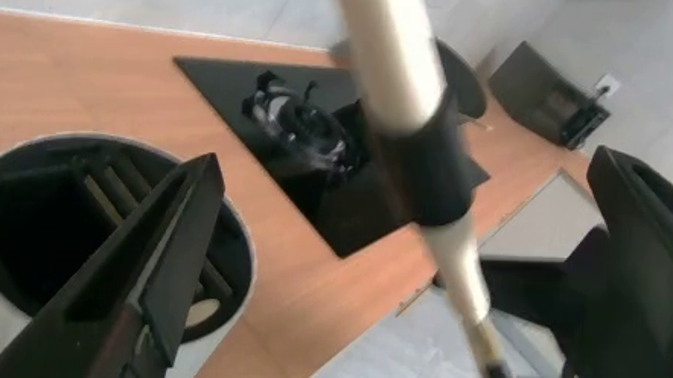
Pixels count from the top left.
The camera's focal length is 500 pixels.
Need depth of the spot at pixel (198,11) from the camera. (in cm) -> 79cm
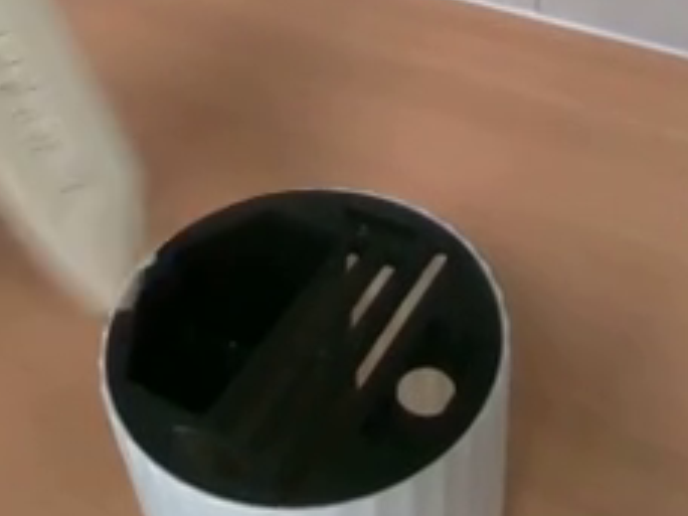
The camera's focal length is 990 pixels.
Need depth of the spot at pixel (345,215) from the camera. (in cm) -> 38cm
